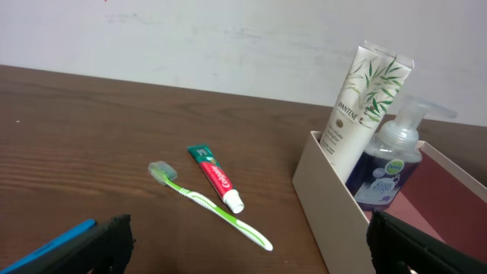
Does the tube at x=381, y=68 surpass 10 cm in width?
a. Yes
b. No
b
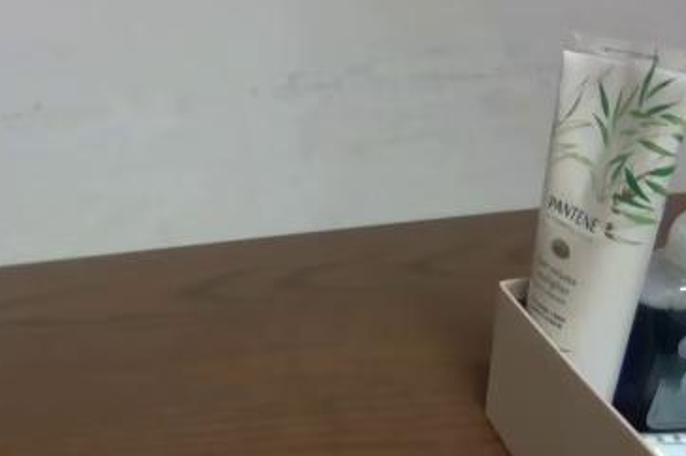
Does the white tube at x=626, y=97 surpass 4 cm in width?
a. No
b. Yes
b
